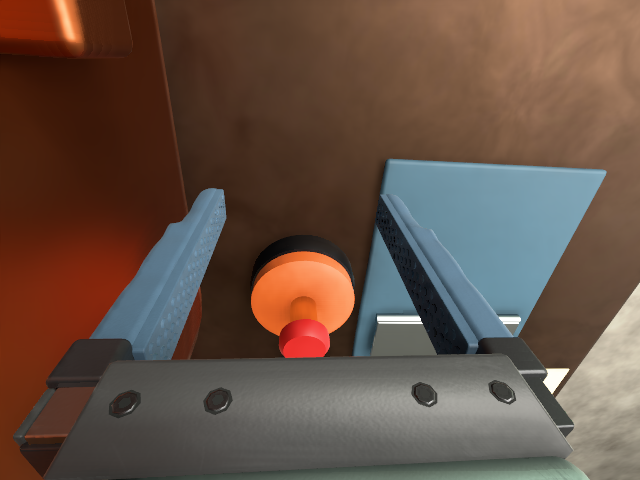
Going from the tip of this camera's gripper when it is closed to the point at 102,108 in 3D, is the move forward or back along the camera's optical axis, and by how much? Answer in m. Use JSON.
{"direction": "back", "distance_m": 0.034}

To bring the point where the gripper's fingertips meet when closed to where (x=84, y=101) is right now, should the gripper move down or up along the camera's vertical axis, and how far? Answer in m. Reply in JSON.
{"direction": "up", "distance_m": 0.036}

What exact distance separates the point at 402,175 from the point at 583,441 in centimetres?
314.6

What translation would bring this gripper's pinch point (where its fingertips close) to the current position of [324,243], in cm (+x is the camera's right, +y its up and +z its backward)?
(1.4, -2.2, -15.1)

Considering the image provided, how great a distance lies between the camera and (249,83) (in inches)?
9.83

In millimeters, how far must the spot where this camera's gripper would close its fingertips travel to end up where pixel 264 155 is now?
132

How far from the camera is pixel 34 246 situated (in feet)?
0.33

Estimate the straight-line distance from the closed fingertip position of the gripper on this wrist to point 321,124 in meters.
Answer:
0.13

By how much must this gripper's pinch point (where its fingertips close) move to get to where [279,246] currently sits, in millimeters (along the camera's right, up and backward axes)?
(-31, -25, -145)

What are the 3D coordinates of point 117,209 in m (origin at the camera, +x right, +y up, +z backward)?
(-0.095, 0.014, -0.147)

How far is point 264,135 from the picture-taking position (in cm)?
27.1

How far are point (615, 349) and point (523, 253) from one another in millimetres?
2126

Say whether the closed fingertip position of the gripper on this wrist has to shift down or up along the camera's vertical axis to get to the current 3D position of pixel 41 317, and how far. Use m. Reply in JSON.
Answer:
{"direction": "down", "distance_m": 0.044}

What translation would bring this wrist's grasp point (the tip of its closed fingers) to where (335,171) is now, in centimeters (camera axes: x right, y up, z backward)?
(2.4, 4.6, -12.4)

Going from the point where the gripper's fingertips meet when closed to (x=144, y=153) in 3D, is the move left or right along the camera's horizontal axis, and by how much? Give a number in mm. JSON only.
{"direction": "left", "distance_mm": 87}

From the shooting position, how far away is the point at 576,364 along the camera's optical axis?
0.47m

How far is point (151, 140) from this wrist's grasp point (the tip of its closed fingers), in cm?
9.7

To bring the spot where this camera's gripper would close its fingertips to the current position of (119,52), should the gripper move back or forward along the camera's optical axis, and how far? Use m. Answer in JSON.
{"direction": "back", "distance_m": 0.068}

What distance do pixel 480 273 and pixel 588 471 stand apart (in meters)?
3.53

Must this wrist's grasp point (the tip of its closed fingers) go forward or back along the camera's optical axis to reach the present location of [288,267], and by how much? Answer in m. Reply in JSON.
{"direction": "forward", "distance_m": 0.122}
